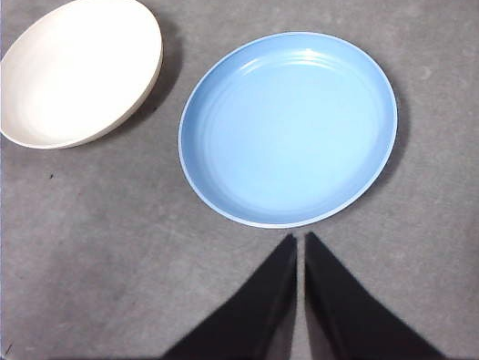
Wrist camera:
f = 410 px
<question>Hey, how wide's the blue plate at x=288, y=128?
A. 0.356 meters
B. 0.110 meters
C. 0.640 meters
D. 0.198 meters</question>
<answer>D</answer>
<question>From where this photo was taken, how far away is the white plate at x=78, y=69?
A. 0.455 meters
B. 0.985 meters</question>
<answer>A</answer>
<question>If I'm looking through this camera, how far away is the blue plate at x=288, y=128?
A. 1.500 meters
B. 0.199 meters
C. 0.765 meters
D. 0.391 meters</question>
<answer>D</answer>
